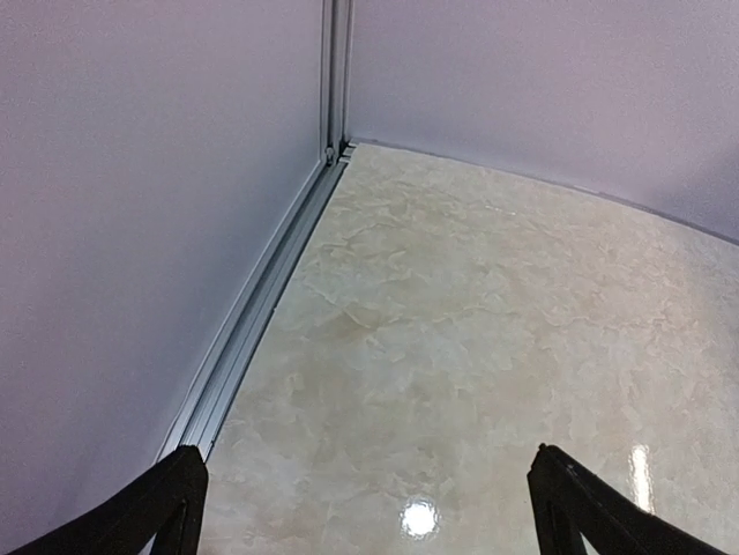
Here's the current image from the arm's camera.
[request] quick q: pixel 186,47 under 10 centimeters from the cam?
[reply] no
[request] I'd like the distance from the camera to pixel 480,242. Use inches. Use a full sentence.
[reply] In this image, the depth of pixel 480,242 is roughly 15.4 inches.
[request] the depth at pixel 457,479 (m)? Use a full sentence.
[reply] The distance from the camera to pixel 457,479 is 0.229 meters.
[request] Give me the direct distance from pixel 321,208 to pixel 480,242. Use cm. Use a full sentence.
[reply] Pixel 321,208 and pixel 480,242 are 17.2 centimeters apart.
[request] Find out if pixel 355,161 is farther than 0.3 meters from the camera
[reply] yes
